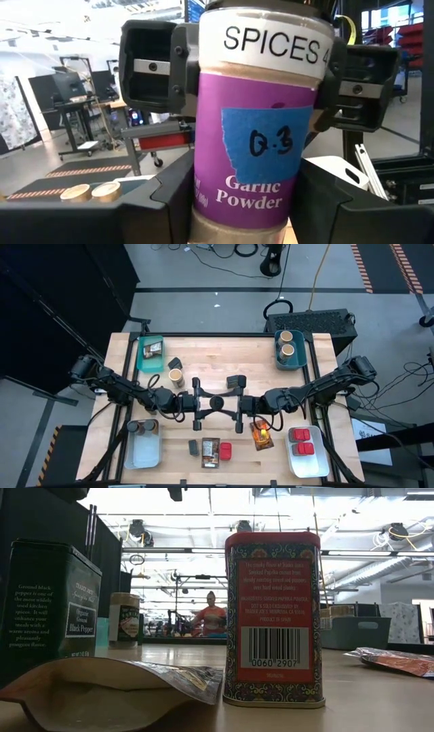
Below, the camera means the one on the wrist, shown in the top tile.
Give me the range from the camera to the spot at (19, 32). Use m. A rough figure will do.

The depth at the spot at (19, 32) is 4.0 m.

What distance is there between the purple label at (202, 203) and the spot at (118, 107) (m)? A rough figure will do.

Between the purple label at (202, 203) and the spot at (118, 107), the distance is 2.3 m.

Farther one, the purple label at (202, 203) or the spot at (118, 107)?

Between the purple label at (202, 203) and the spot at (118, 107), the greater distance from the camera belongs to the spot at (118, 107).

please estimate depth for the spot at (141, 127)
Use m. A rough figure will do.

Measured from the camera, the spot at (141, 127) is 2.2 m away.

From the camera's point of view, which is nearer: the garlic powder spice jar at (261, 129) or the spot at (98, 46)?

Measured from the camera, the closer of the garlic powder spice jar at (261, 129) and the spot at (98, 46) is the garlic powder spice jar at (261, 129).

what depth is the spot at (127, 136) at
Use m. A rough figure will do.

The z-distance from the camera to the spot at (127, 136) is 2.2 m.

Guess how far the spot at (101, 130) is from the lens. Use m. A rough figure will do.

The spot at (101, 130) is at a depth of 4.0 m.

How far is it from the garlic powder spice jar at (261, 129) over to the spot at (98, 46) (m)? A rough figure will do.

From the garlic powder spice jar at (261, 129) to the spot at (98, 46) it is 5.3 m.

